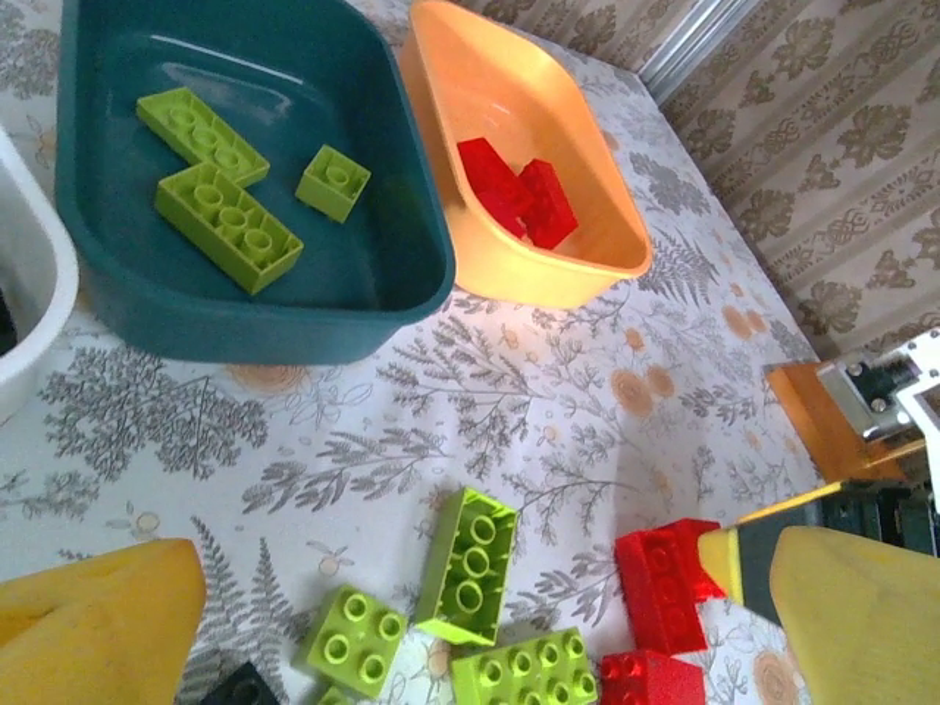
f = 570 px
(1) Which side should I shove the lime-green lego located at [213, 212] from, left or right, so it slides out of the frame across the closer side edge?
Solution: Right.
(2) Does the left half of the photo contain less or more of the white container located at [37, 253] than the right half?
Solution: More.
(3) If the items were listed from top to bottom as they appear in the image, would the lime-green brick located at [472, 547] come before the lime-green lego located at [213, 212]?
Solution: No.
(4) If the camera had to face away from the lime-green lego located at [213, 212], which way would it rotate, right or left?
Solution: Right.
